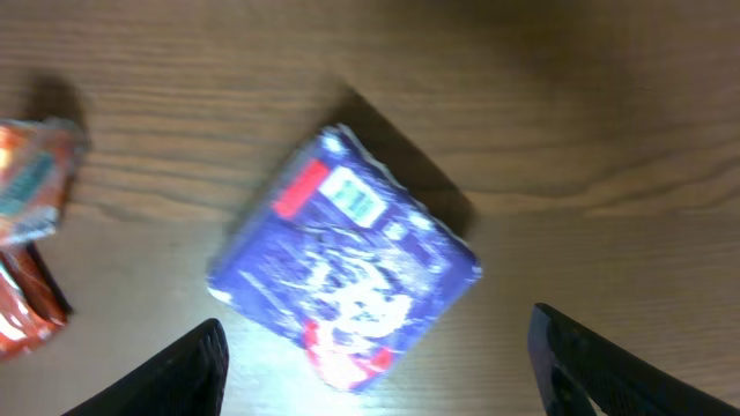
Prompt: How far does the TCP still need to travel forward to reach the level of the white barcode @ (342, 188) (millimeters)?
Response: 125

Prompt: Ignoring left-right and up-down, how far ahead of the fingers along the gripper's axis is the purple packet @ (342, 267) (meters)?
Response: 0.110

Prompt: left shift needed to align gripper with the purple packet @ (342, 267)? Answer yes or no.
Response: yes

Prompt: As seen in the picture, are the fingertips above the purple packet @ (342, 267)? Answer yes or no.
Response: no

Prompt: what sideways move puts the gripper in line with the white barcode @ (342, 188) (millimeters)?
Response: left 14

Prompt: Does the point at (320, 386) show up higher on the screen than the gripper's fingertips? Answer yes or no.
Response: no

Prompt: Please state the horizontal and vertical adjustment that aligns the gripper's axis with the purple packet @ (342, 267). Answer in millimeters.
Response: left 14 and down 50

